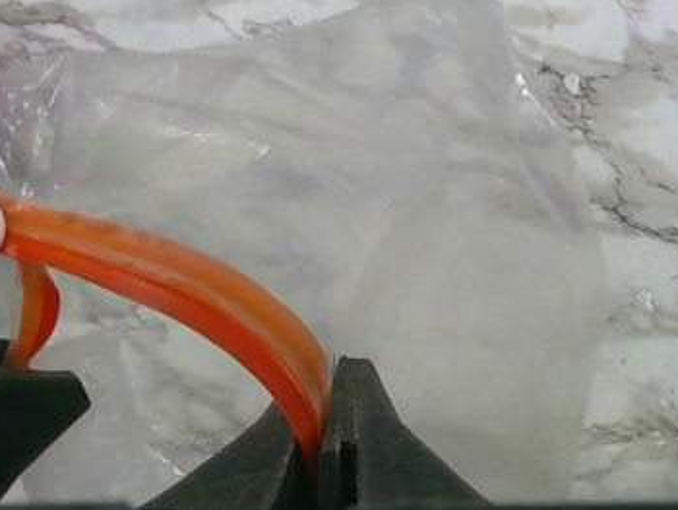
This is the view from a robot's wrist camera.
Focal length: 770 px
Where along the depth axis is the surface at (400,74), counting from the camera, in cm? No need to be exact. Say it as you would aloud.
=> forty-three centimetres
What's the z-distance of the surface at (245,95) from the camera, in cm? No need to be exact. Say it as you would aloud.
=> forty-four centimetres
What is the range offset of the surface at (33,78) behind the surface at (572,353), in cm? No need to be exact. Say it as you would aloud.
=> six centimetres
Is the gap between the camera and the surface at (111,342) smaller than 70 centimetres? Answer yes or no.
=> yes
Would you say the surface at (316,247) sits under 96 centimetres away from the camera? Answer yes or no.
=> yes
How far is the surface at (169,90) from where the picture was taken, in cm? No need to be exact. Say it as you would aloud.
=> forty-five centimetres
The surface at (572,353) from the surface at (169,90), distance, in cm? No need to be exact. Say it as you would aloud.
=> twenty-seven centimetres
